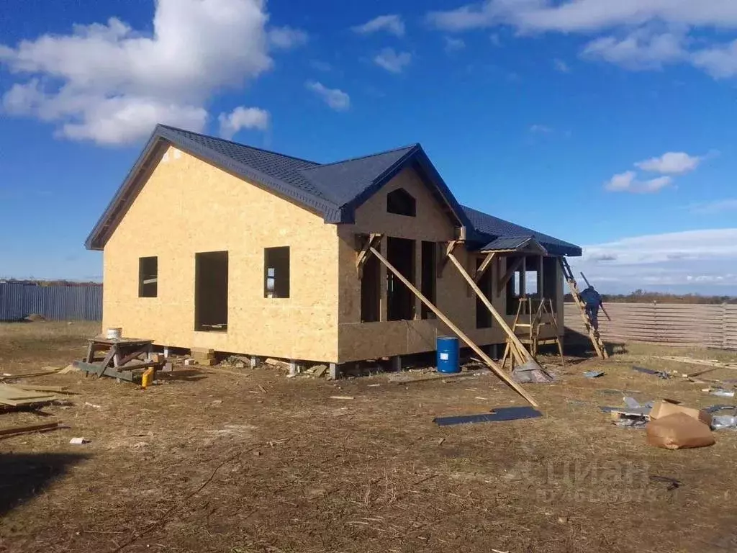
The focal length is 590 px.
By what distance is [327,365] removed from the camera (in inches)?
515

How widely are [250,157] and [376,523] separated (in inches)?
457

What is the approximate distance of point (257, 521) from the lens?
492cm

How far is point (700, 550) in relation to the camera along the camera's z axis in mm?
4500

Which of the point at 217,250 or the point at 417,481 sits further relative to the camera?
the point at 217,250

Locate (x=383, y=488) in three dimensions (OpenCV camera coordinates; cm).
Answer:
(15, 208, 578)

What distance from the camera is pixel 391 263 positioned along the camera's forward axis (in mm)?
15844

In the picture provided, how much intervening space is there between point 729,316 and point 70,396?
21.3 metres

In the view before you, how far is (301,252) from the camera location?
42.4ft

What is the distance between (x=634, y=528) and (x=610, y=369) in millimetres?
11509

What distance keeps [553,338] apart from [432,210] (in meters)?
6.05

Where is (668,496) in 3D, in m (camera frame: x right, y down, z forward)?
(2.89, 2.12, 5.68)

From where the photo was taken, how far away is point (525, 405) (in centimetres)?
1027

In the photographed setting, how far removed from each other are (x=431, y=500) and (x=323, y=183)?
954 cm

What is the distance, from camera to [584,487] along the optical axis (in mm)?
5891

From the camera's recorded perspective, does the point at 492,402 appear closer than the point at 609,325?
Yes

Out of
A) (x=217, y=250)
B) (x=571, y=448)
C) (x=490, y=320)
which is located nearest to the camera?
(x=571, y=448)

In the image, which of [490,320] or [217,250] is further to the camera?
[490,320]

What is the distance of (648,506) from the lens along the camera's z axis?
5.41 m

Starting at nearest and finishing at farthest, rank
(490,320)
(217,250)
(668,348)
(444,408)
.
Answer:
(444,408), (217,250), (490,320), (668,348)

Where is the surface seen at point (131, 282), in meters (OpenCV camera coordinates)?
(-7.09, 0.18, 17.66)

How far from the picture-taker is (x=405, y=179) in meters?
14.3

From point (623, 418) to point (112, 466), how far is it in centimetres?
703
